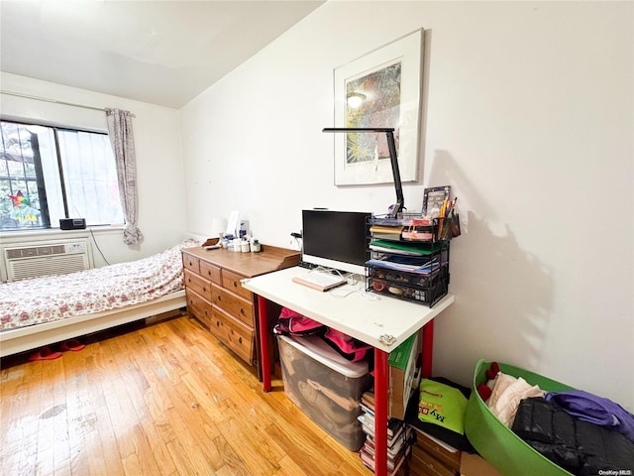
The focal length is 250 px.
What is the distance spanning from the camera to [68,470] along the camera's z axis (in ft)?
3.81

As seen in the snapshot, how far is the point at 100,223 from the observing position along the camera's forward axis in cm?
326

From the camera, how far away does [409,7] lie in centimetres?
128

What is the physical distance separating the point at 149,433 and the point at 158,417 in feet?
0.34

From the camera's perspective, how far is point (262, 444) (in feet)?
4.13

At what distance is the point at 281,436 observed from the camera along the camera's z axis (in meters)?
1.30

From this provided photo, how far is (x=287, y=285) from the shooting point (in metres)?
1.46

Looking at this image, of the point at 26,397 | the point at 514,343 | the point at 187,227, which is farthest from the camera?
the point at 187,227

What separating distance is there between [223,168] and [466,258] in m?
2.57

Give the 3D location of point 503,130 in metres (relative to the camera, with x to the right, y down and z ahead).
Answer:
(0.80, -0.46, 1.08)

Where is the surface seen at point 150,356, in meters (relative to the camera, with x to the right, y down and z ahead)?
(-1.34, 0.95, 2.02)

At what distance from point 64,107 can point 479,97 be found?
4044 mm

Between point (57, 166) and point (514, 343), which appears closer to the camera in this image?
point (514, 343)

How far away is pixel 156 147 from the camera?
348 cm

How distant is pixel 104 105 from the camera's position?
10.0 ft

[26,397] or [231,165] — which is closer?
[26,397]

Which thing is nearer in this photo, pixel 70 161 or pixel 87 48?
pixel 87 48

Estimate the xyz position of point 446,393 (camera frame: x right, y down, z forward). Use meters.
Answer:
(0.58, 0.70, 1.14)

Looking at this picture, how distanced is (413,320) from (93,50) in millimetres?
3164

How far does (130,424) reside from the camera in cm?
139

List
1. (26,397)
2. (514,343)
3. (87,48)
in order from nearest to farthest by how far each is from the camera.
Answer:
1. (514,343)
2. (26,397)
3. (87,48)

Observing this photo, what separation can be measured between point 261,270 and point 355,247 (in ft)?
2.27

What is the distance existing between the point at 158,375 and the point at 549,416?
2149 millimetres
